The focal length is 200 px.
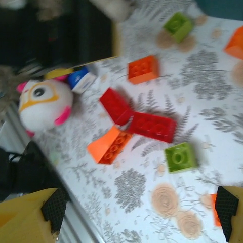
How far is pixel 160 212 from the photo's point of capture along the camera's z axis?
25.7 cm

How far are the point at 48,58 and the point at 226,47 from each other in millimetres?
207

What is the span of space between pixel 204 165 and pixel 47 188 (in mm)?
309

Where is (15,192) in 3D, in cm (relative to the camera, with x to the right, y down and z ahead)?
(-19.5, 13.3, 38.0)

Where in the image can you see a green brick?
(180, 157)

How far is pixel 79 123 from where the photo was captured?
407 millimetres

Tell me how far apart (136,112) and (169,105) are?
5.0 centimetres

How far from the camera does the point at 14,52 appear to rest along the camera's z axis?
18.4cm

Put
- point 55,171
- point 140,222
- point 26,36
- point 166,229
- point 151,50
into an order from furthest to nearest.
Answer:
point 55,171 → point 151,50 → point 140,222 → point 166,229 → point 26,36

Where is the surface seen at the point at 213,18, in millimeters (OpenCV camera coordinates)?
(133, -150, 273)

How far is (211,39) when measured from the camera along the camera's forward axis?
268 mm

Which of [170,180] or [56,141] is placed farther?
[56,141]

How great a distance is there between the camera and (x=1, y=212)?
0.073 m

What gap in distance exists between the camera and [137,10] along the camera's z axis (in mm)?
378

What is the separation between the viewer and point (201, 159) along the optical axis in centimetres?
23.9

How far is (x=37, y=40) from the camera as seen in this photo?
0.173 meters

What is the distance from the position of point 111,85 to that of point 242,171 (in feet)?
0.843

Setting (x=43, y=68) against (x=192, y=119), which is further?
(x=192, y=119)
